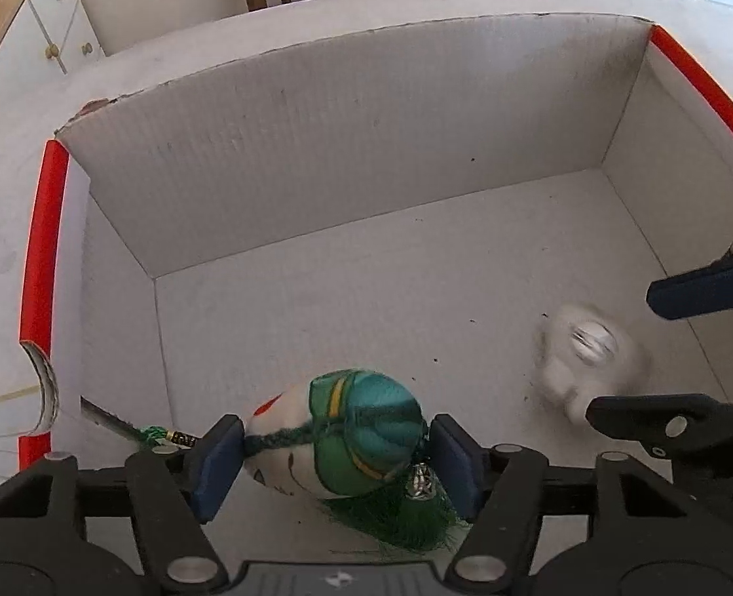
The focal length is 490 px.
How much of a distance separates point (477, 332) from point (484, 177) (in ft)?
0.285

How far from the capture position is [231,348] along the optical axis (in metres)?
0.226

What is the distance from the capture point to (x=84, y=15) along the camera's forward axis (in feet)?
2.491

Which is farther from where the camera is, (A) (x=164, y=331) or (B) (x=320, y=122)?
(A) (x=164, y=331)

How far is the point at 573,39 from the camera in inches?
7.36

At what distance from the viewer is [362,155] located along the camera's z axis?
0.220m

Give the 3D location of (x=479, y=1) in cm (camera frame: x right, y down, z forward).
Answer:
(10.6, -26.8, 37.9)

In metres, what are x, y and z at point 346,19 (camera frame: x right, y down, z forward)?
(-0.014, -0.233, 0.365)

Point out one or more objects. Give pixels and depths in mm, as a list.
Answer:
- green tasselled pouch (363, 442): 121 mm
- cardboard box (343, 134): 207 mm

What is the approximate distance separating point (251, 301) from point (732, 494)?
21.3 centimetres

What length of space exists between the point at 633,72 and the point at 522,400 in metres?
0.175

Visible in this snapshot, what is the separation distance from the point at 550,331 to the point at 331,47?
147 mm

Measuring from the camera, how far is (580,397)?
0.606 ft

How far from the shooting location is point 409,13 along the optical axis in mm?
368

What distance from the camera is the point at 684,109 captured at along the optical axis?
183 mm

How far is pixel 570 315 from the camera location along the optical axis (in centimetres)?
20.0

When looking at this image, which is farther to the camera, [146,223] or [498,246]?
[498,246]

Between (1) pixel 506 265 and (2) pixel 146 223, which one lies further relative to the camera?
(1) pixel 506 265
